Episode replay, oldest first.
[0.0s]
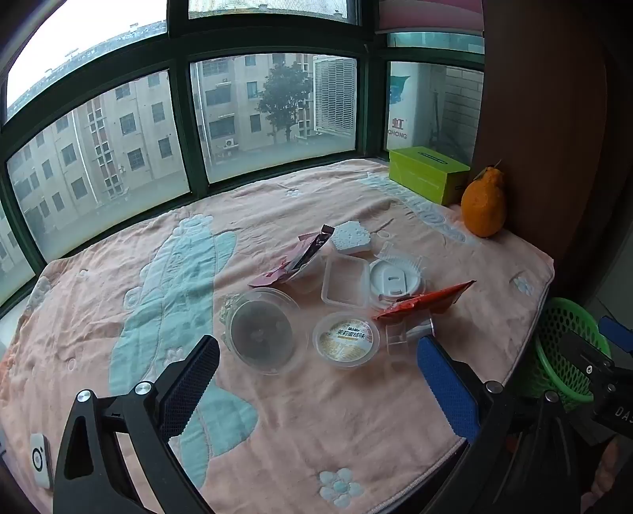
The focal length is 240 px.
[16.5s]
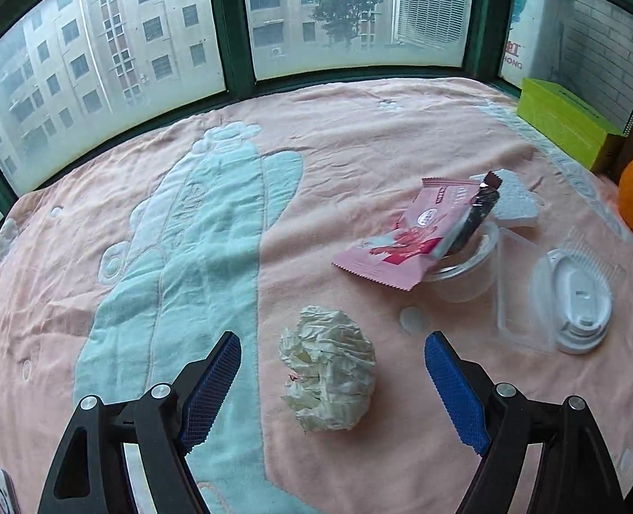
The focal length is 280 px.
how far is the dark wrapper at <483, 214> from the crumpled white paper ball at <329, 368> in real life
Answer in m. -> roughly 0.144 m
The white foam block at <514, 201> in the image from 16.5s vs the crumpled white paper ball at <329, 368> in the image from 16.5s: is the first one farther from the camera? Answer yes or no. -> yes
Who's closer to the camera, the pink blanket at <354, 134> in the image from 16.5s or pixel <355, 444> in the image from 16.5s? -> Looks like pixel <355, 444> in the image from 16.5s.
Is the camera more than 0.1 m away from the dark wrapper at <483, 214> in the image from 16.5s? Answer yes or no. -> yes
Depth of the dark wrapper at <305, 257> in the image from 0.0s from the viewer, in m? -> Its depth is about 0.323 m.
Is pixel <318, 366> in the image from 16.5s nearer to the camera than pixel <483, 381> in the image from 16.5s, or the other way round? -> Pixel <483, 381> in the image from 16.5s, by the look of it.
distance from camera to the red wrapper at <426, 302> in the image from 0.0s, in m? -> I'd estimate 0.224 m.
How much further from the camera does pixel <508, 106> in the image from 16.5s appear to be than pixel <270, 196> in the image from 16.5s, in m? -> Depth difference is 0.161 m.
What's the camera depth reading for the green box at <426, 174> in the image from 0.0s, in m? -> About 0.526 m.
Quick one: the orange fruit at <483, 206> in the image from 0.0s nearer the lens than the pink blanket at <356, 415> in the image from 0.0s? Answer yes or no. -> no
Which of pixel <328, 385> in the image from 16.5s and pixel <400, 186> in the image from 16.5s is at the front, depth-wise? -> Should be pixel <328, 385> in the image from 16.5s.
